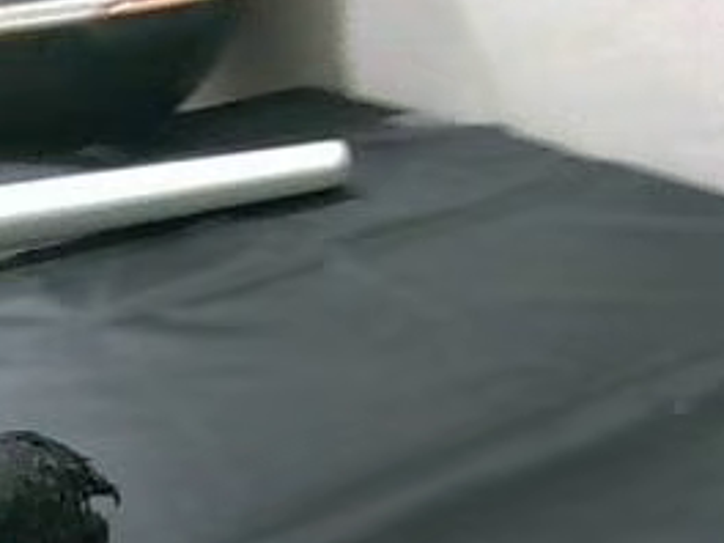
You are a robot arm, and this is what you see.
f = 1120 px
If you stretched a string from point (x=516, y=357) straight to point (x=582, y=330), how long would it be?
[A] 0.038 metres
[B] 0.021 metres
A
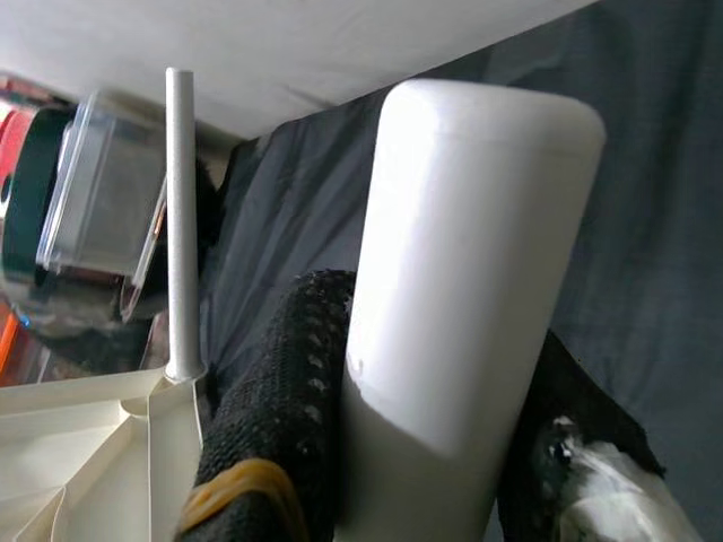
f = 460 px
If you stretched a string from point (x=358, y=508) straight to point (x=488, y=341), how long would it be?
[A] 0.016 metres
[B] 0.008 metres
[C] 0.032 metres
C
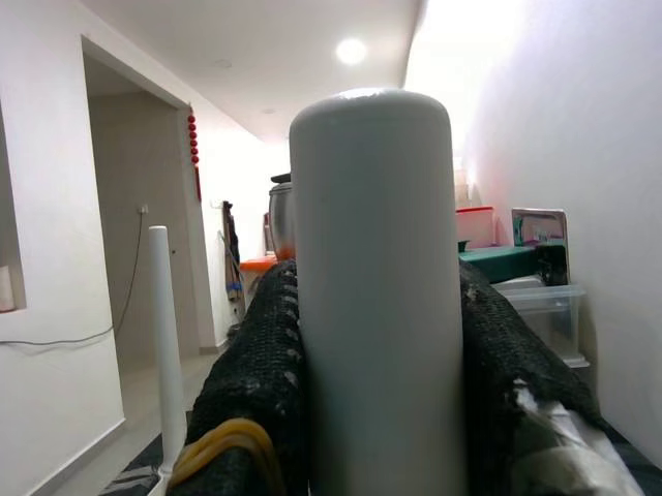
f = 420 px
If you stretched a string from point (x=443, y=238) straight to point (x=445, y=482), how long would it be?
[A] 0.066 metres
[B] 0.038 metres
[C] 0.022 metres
B
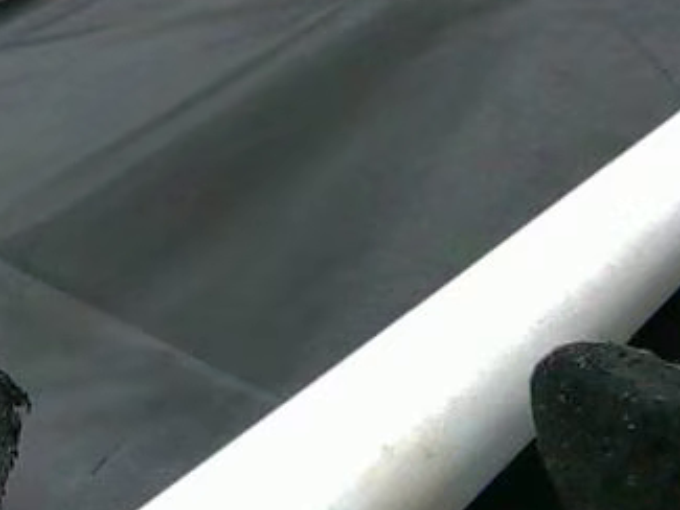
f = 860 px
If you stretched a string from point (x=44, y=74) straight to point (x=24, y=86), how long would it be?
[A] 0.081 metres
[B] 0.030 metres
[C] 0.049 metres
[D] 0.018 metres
D
